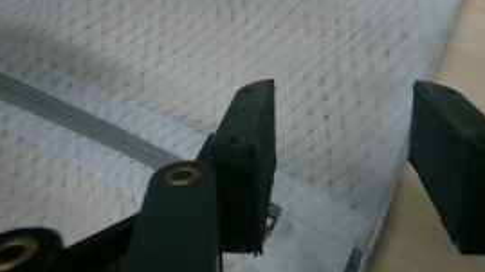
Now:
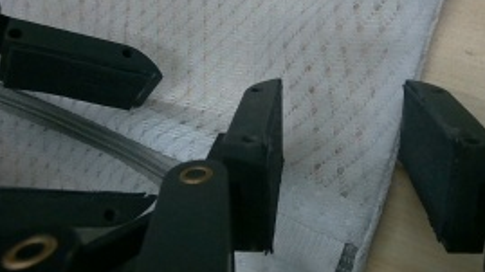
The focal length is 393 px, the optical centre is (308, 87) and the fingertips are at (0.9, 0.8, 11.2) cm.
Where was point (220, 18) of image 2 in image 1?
[247, 48]
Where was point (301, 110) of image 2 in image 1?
[317, 134]
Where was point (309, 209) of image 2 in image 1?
[324, 219]
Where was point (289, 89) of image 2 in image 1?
[307, 114]
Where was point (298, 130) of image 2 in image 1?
[314, 151]
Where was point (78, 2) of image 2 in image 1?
[116, 23]
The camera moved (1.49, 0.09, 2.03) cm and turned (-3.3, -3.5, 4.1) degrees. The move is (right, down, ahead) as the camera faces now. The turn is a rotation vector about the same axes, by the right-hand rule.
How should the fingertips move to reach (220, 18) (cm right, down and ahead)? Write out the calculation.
In image 1: (247, 48)
Lens distortion: small
Corrected for the turn = (247, 48) rotated by (3.3, 3.5, -4.1) degrees = (268, 29)
Parallax in x = 268 − 220 = 48 px
Pixels from centre = 268 − 308 = -40 px
Depth = (focal length × move right − pixels from centre × move ahead) / parallax = (393 × 1.49 − (-40) × 2.03) / 48 = (585.57 − (-81.2)) / 48 = 666.77 / 48 = 13.9 cm
Right of the camera = (x − centre x) × depth / focal length = (220 − 308) × 13.9 / 393 = -3.1 cm
Down from the camera = (y − centre y) × depth / focal length = (18 − 87) × 13.9 / 393 = -2.4 cm
Offset = (right, down, depth) − fingertips = (-3.1, -2.4, 13.9) − (0.9, 0.8, 11.2) = (-4.0, -3.2, 2.7) cm
If I closed now, would that point be between the fingertips? no
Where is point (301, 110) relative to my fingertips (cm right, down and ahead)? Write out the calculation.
In image 1: (317, 134)
Lens distortion: small
Corrected for the turn = (317, 134) rotated by (3.3, 3.5, -4.1) degrees = (343, 110)
Parallax in x = 343 − 301 = 42 px
Pixels from centre = 343 − 308 = 35 px
Depth = (focal length × move right − pixels from centre × move ahead) / parallax = (393 × 1.49 − 35 × 2.03) / 42 = (585.57 − 71.05) / 42 = 514.52 / 42 = 12.3 cm
Right of the camera = (x − centre x) × depth / focal length = (301 − 308) × 12.3 / 393 = -0.2 cm
Down from the camera = (y − centre y) × depth / focal length = (110 − 87) × 12.3 / 393 = 0.7 cm
Offset = (right, down, depth) − fingertips = (-0.2, 0.7, 12.3) − (0.9, 0.8, 11.2) = (-1.1, -0.1, 1.1) cm
If I closed now, would that point be between the fingertips? maybe
